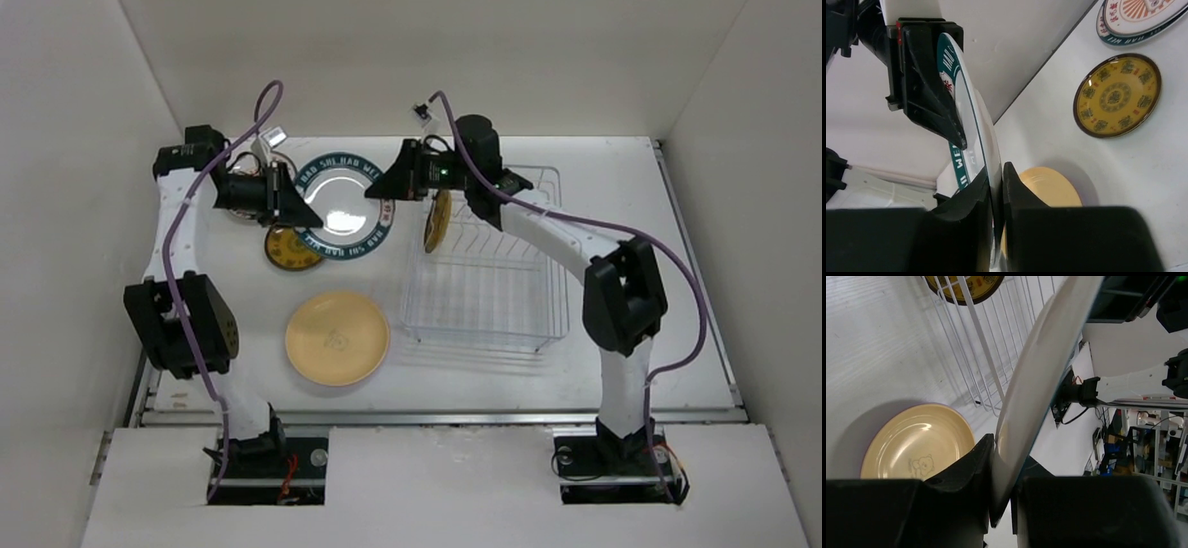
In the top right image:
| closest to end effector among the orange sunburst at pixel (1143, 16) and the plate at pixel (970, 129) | The plate. |
